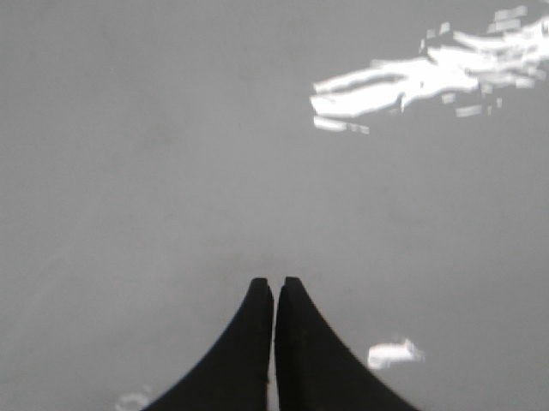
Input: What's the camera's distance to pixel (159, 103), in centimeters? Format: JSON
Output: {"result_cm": 23.1}
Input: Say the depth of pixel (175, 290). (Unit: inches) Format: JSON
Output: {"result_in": 8.2}
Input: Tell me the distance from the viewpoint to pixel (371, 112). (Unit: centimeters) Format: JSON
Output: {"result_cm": 21.2}
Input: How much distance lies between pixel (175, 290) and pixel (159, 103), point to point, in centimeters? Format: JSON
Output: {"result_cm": 10.1}
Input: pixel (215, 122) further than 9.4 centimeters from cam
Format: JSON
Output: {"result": true}
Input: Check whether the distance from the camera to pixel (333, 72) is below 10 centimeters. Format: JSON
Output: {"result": false}
